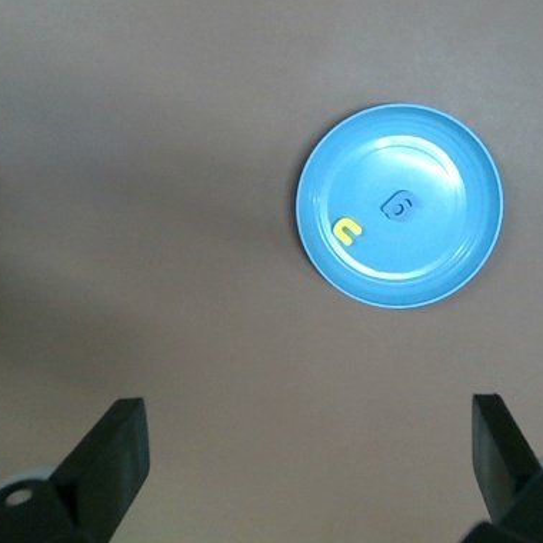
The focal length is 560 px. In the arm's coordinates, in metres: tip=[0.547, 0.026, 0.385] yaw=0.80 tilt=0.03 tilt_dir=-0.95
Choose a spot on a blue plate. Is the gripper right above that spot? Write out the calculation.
Blue plate: pixel (459, 263)
Where the gripper would land: (334, 205)
Gap right in the image ≈ 0.122 m
Gap up in the image ≈ -0.058 m
Image right, in the arm's axes = (cos(yaw), sin(yaw)) = (cos(0.80), sin(0.80)) = (0.697, 0.717)
Image up, in the arm's axes = (-sin(yaw), cos(yaw)) = (-0.717, 0.697)
Move = gap right × image right + gap up × image up = 0.122 × (0.697, 0.717) + (-0.058) × (-0.717, 0.697) = (0.127, 0.047) m
New position = tip + move = (0.547, 0.026) + (0.127, 0.047) = (0.674, 0.073) m
Length of the move = √(0.127² + 0.047²) = 0.135 m
Lined up (within 0.02 m)? 0.135 ≥ 0.02, so no
